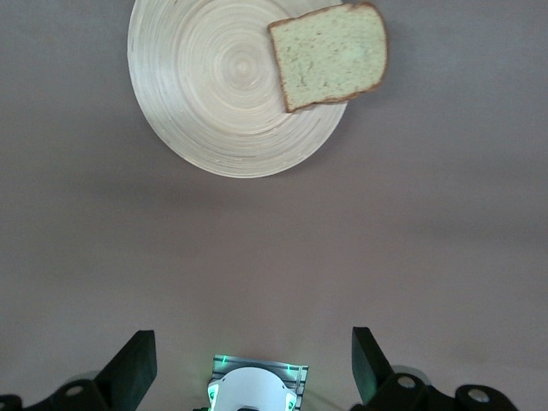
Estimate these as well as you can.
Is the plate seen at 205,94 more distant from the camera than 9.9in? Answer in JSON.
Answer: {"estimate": true}
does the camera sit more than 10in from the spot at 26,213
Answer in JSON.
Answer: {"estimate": true}
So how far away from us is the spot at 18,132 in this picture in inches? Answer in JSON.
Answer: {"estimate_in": 20.3}
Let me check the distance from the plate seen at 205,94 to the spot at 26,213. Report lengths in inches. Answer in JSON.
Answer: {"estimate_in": 15.1}
